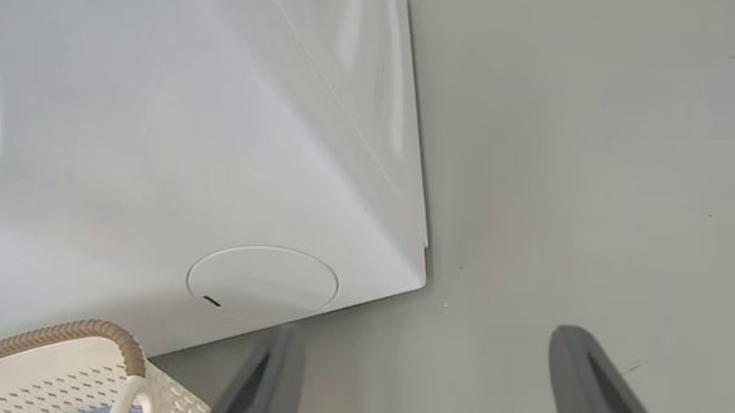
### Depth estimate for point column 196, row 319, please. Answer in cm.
about 49.4cm

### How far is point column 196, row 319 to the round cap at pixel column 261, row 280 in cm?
about 8.2cm

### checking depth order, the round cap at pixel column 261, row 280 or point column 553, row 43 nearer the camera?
the round cap at pixel column 261, row 280

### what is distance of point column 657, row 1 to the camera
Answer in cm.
about 53.7cm

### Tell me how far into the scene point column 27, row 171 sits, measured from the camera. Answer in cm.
about 35.0cm

